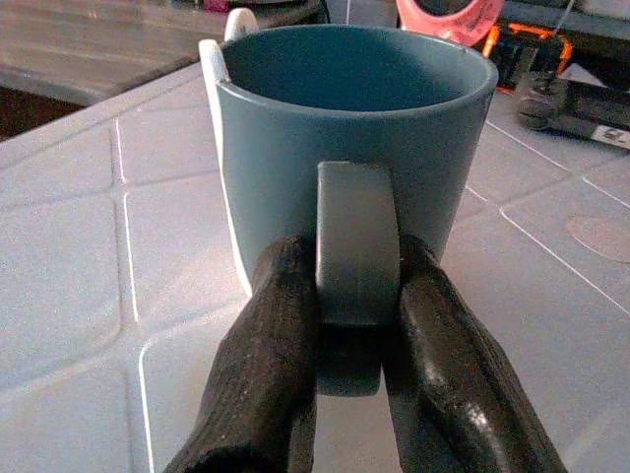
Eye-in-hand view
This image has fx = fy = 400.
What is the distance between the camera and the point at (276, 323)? about 0.063 m
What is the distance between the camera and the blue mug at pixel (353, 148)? about 0.084 m
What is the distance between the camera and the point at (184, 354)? about 0.136 m
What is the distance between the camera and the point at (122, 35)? about 0.476 m
